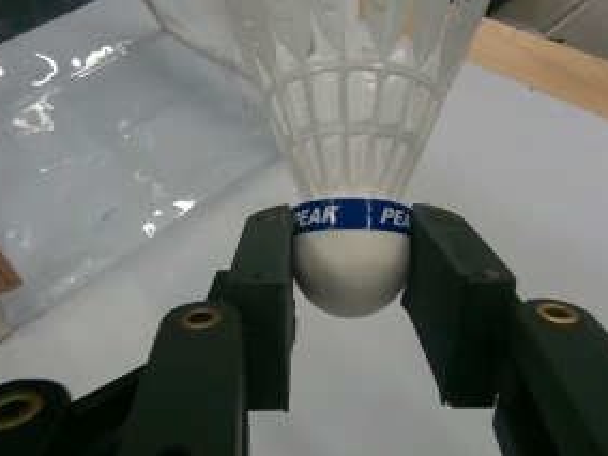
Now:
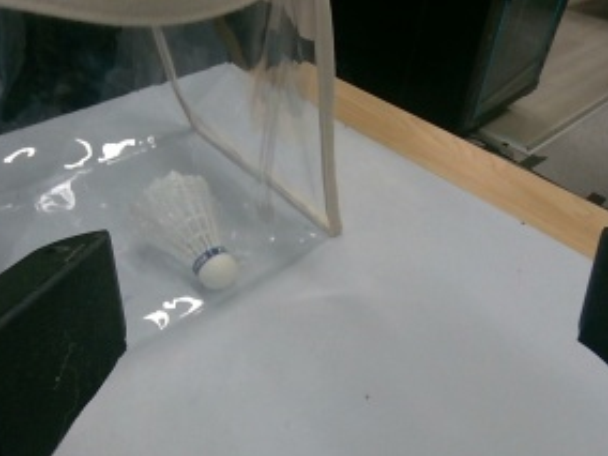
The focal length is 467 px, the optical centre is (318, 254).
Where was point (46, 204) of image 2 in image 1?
[19, 127]
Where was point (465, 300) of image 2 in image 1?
[470, 176]
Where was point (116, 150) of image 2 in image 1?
[87, 62]
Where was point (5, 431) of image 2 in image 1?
on the gripper
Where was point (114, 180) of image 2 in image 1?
[88, 94]
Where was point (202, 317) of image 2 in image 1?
[189, 218]
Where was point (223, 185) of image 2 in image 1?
[202, 85]
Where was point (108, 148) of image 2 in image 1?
[77, 61]
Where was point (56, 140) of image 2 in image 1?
[16, 59]
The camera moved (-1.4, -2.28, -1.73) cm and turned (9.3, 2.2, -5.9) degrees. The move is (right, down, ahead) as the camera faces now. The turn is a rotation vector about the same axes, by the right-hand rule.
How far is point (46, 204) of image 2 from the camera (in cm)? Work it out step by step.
In image 1: (19, 127)
Lens distortion: small
Corrected for the turn = (19, 127) rotated by (-9.3, -2.2, 5.9) degrees = (15, 173)
Disparity in x = 15 - 46 = -31 px
Pixels from centre = 15 - 318 = -303 px
Depth = (focal length * move right - pixels from centre * move ahead) / disparity = (467 * (-1.4) - (-303) * (-1.73)) / (-31) = (-653.8 - 524.19) / (-31) = -1177.99 / (-31) = 38.0 cm
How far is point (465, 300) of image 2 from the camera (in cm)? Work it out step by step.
In image 1: (470, 176)
Lens distortion: small
Corrected for the turn = (470, 176) rotated by (-9.3, -2.2, 5.9) degrees = (452, 268)
Disparity in y = 268 - 300 = -32 px
Pixels from centre = 268 - 254 = 14 px
Depth = (focal length * move down - pixels from centre * move ahead) / disparity = (467 * (-2.28) - 14 * (-1.73)) / (-32) = (-1064.76 - (-24.22)) / (-32) = -1040.54 / (-32) = 32.5 cm
